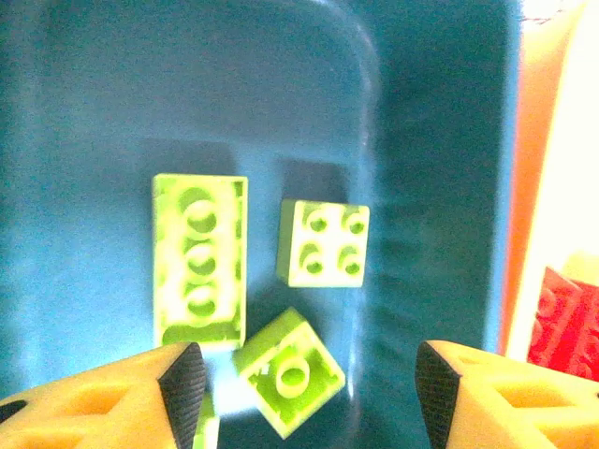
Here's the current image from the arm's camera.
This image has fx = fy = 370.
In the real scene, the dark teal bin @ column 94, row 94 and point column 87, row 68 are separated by 0.3 inches, point to point.
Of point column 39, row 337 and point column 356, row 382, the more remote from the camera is point column 356, row 382.
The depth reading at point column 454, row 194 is 4.9 inches.
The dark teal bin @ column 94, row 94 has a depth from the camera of 5.0 inches.
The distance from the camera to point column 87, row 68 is 4.9 inches.
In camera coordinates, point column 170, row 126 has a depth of 5.4 inches.
